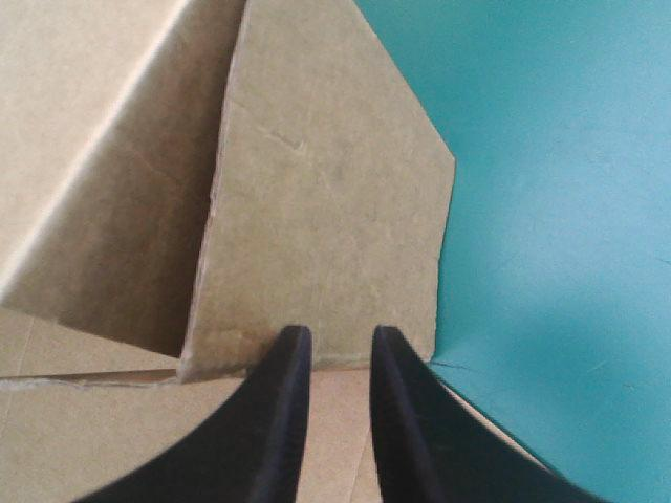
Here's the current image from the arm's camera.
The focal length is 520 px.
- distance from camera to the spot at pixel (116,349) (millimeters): 347
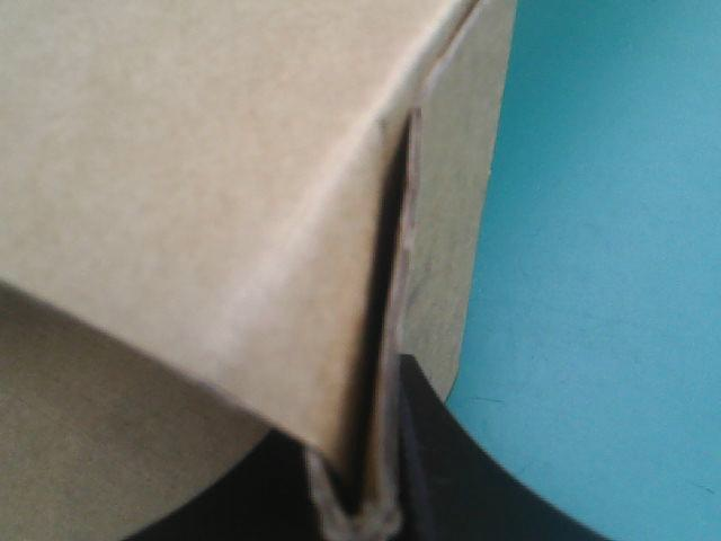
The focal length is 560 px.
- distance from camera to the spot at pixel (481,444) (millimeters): 230
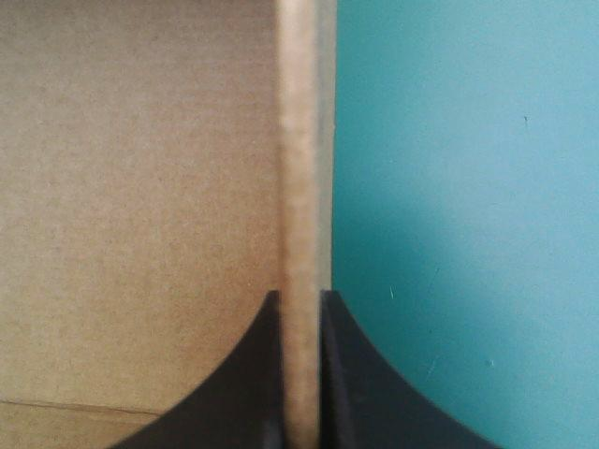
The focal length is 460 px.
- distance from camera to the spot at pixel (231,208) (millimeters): 170
